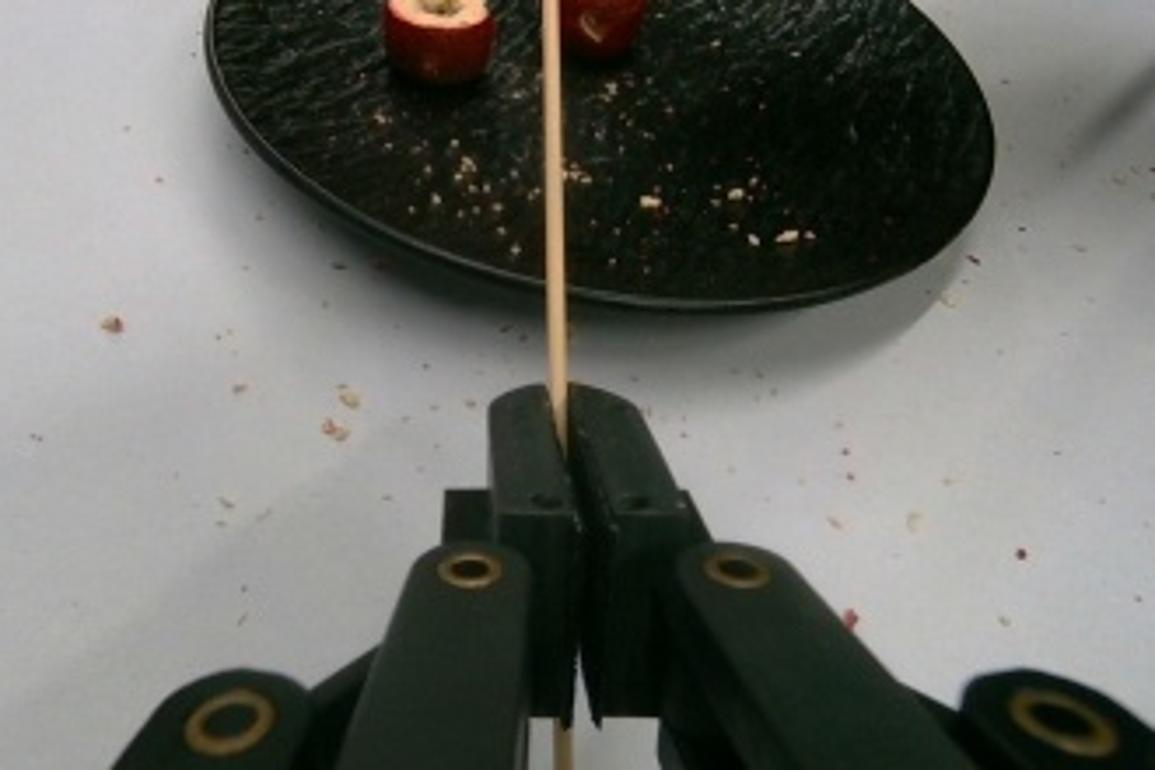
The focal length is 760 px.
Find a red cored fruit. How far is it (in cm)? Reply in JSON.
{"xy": [453, 47], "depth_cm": 19.4}
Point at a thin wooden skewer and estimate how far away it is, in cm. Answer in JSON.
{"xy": [561, 414], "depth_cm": 9.7}
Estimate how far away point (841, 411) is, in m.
0.165
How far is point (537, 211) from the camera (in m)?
0.175
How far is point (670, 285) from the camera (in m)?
0.152
